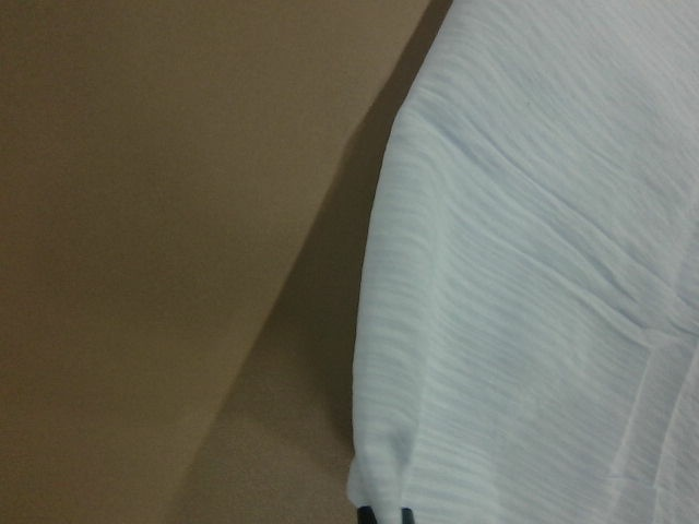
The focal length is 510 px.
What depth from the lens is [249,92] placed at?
177 millimetres

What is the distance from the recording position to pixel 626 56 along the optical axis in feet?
0.753

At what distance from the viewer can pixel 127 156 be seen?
0.165 metres

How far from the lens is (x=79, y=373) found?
0.161m

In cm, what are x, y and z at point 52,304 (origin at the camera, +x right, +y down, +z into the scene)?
(-9.3, 1.2, 15.8)

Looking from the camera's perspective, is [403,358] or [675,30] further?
[675,30]

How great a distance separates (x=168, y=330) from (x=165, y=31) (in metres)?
0.099

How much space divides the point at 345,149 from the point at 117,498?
5.57 inches

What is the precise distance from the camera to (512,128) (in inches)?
8.19

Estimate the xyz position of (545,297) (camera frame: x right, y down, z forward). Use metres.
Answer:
(0.083, 0.014, 0.215)

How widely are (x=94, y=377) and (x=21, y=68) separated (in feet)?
0.323

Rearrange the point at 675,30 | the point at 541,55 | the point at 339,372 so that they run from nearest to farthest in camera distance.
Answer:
the point at 339,372
the point at 541,55
the point at 675,30

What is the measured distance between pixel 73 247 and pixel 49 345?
0.103 feet

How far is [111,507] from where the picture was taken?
16.3cm

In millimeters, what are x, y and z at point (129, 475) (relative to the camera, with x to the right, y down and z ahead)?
(-72, 69, 165)

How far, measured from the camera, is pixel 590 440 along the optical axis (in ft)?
0.735

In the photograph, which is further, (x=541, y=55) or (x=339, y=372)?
(x=541, y=55)

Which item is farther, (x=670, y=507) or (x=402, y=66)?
(x=670, y=507)

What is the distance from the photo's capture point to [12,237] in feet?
0.507

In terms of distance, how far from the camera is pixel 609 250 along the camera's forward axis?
0.746ft

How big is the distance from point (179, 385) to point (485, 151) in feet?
0.476

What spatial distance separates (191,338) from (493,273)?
0.119 meters

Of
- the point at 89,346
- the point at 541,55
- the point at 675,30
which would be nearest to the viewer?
the point at 89,346
